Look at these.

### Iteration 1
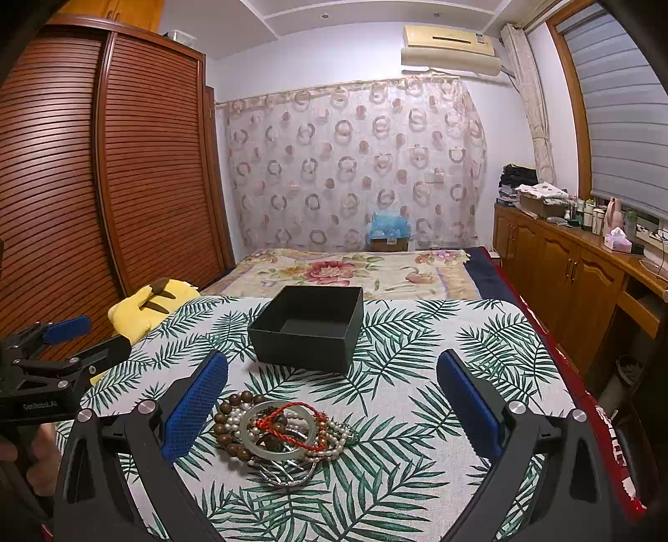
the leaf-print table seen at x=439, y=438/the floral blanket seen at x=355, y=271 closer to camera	The leaf-print table
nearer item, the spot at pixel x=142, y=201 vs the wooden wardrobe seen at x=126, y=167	The wooden wardrobe seen at x=126, y=167
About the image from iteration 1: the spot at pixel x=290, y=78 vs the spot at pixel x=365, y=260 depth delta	0.31 m

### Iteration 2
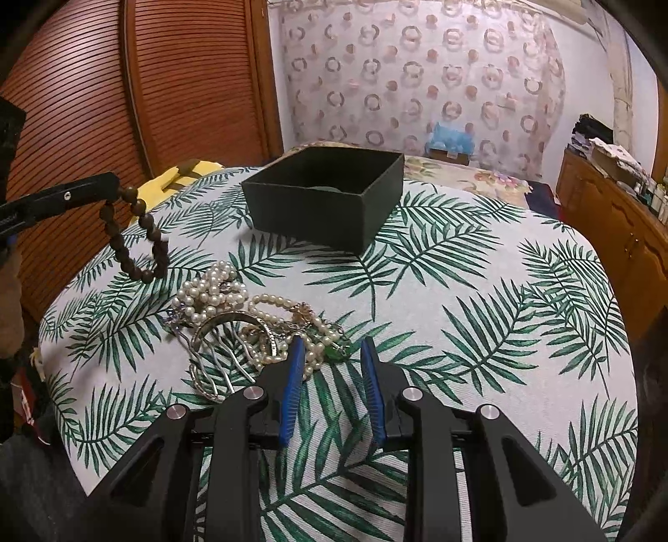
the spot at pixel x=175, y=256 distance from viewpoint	0.25 m
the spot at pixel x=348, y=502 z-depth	0.09 m
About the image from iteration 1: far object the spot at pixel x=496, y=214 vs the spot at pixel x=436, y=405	The spot at pixel x=496, y=214
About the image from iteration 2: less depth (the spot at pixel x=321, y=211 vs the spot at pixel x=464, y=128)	The spot at pixel x=321, y=211
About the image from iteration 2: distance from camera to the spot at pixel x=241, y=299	0.18 m
